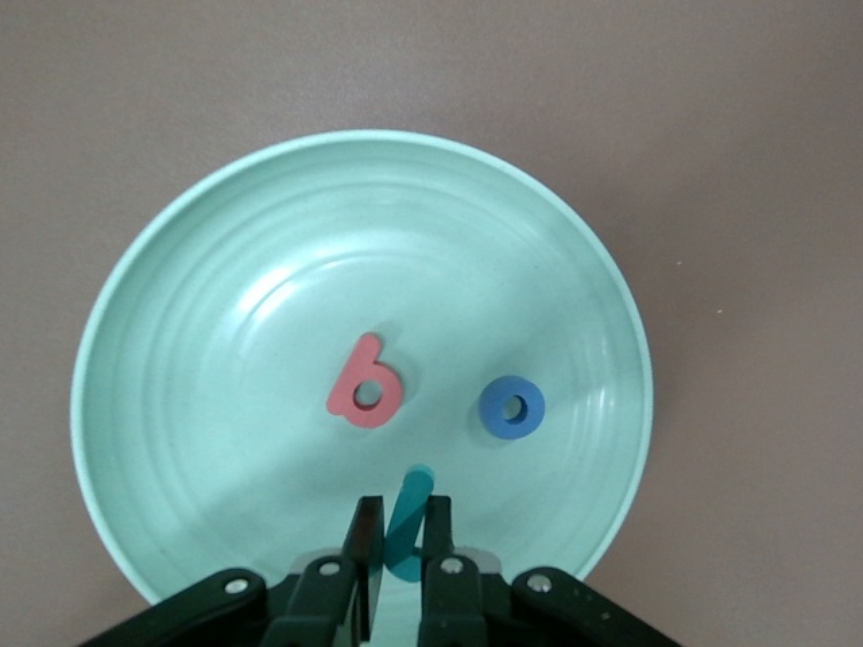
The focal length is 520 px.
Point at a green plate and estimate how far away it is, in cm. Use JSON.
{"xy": [217, 464], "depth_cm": 19.2}
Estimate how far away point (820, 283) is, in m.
0.225
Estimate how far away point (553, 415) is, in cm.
20.7
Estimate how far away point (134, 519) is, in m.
0.176
